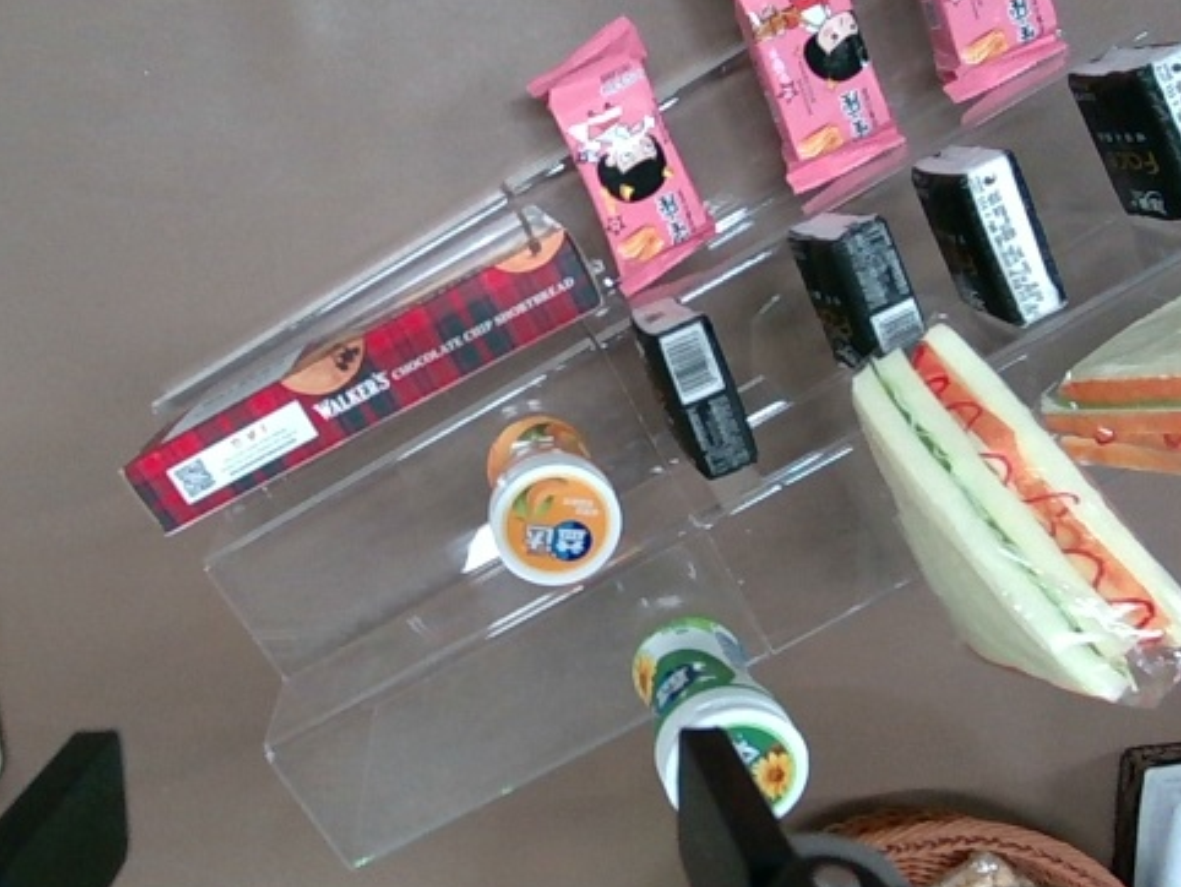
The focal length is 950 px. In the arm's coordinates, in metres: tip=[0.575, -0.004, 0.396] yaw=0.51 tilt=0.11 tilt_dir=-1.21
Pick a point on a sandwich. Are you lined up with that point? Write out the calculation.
Sandwich: at (1049, 584)
Going straight down, the gripper lands at: (460, 381)
Gap right in the image ≈ 0.215 m
Gap up in the image ≈ -0.055 m
Image right, in the arm's axes = (cos(yaw), sin(yaw)) = (cos(0.51), sin(0.51)) = (0.873, 0.488)
Image up, in the arm's axes = (-sin(yaw), cos(yaw)) = (-0.488, 0.873)
Move = gap right × image right + gap up × image up = 0.215 × (0.873, 0.488) + (-0.055) × (-0.488, 0.873) = (0.215, 0.057) m
Target = tip + move = (0.575, -0.004) + (0.215, 0.057) = (0.790, 0.053) m
Distance to move = √(0.215² + 0.057²) = 0.222 m
Lined up (within 0.02 m)? 0.222 ≥ 0.02, so no
